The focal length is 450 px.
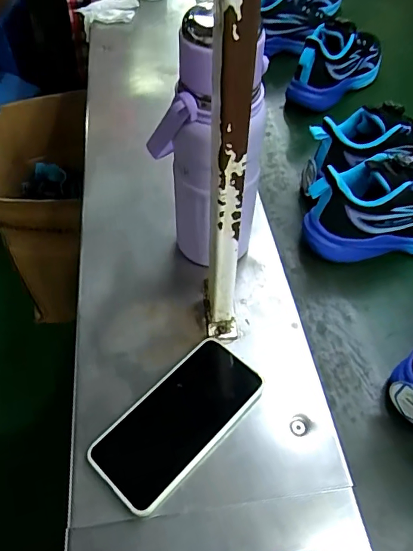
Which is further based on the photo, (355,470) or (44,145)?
(44,145)

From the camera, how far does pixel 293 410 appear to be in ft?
1.385

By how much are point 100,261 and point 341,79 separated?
1.732ft

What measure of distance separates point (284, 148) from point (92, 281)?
15.77 inches

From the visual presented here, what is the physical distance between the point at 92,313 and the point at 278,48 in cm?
68.6

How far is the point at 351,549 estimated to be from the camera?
34.6 cm

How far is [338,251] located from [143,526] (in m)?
0.368

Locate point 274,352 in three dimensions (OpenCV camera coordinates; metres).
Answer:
(0.069, 0.079, 0.460)

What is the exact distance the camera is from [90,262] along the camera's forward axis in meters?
0.527

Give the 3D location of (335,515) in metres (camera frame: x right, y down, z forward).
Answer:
(0.104, 0.193, 0.361)

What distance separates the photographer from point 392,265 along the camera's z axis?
0.578 m

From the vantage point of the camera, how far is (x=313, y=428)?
0.409 metres

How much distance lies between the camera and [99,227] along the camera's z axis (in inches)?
22.93

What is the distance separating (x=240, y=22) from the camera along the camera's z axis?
24.5 cm

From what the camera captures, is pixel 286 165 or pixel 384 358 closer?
pixel 384 358

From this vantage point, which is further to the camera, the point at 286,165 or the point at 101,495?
the point at 286,165

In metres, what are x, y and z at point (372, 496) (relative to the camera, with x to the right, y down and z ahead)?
(0.147, 0.195, 0.396)

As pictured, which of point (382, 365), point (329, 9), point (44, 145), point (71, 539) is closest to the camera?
point (71, 539)

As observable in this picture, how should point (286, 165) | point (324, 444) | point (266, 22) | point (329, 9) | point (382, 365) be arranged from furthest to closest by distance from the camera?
point (329, 9), point (266, 22), point (286, 165), point (382, 365), point (324, 444)

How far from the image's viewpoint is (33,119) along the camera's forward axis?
1.198 m

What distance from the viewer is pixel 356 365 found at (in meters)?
0.470

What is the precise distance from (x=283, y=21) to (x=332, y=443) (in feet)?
2.559

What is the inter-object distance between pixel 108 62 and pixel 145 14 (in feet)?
0.727
